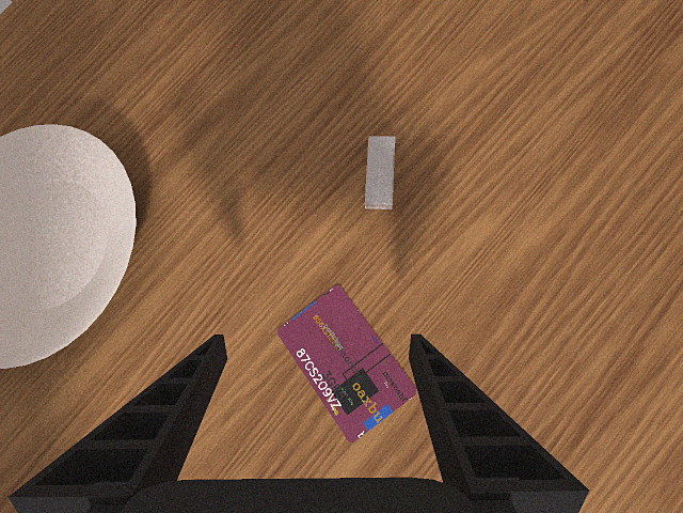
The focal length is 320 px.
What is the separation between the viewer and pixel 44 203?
0.855 ft

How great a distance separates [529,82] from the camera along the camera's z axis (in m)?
0.232

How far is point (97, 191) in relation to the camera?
25.4 cm

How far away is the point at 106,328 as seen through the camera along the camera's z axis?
238 millimetres

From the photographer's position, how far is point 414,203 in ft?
0.743

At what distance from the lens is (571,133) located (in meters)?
0.222

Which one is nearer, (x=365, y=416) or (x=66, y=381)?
(x=365, y=416)

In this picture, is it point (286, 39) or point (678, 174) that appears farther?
point (286, 39)

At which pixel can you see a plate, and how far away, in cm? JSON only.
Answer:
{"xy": [59, 237], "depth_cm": 25.3}

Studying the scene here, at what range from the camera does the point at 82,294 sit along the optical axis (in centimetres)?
23.9

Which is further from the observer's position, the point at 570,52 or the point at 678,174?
the point at 570,52

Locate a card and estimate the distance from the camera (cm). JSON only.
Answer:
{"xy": [346, 363], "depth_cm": 21.2}

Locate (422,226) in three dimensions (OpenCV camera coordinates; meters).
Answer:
(0.056, -0.021, 0.223)

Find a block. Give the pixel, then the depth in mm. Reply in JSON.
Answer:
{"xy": [380, 173], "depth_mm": 222}

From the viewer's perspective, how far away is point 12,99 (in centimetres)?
29.0

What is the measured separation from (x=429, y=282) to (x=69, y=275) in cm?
26.7

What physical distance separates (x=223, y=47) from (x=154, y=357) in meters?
0.252

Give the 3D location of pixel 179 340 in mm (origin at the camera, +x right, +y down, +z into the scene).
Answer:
(-115, 59, 230)

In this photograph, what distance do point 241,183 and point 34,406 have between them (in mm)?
220

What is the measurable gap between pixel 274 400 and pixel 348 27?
287 mm
